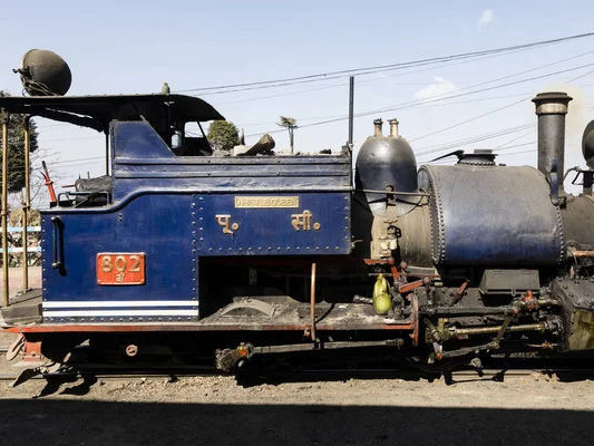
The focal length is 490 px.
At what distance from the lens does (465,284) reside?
5624 millimetres

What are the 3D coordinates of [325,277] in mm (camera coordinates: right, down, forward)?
(340, 633, 5784)

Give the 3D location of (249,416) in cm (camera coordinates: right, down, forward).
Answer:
(-48, 193, 494)

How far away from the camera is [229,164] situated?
510 cm

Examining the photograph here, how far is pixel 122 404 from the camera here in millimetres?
5322

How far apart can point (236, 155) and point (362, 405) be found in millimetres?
2977

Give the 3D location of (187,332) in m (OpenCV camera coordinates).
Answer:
(-1.20, 1.20, 5.43)

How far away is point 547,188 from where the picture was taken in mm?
5691

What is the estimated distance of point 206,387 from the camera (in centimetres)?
567

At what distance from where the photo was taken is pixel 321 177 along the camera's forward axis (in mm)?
5141

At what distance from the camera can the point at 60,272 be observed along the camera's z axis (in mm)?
5094

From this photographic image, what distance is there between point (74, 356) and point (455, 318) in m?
4.51

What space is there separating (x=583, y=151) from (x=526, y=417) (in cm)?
371

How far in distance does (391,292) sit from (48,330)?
11.9 ft

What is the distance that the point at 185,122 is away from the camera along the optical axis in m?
6.72

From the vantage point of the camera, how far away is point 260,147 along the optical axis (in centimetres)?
541

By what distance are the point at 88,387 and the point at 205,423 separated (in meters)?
1.76

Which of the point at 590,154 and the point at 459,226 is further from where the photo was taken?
the point at 590,154

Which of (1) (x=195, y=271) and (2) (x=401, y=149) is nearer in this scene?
(1) (x=195, y=271)

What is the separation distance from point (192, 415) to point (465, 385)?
3065 millimetres
